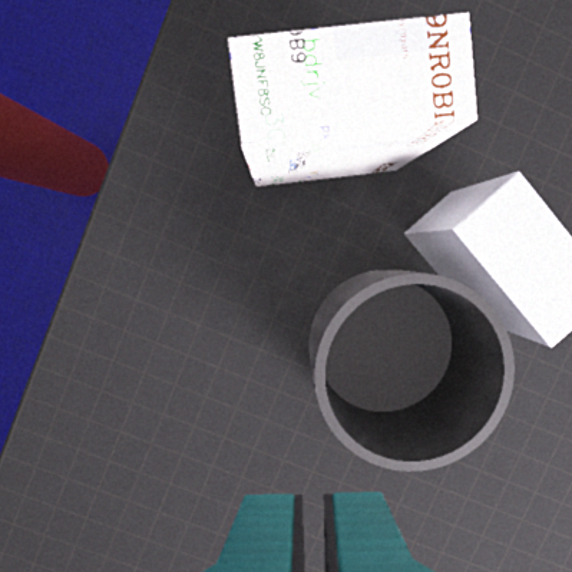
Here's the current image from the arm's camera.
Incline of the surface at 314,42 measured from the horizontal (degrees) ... 0
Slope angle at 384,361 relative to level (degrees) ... 0
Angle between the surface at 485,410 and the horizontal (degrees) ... 89
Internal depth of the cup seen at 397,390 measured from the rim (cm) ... 7.2
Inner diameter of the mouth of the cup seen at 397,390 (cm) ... 8.4
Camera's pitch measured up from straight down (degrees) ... 4
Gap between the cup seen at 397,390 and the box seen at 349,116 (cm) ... 5.4
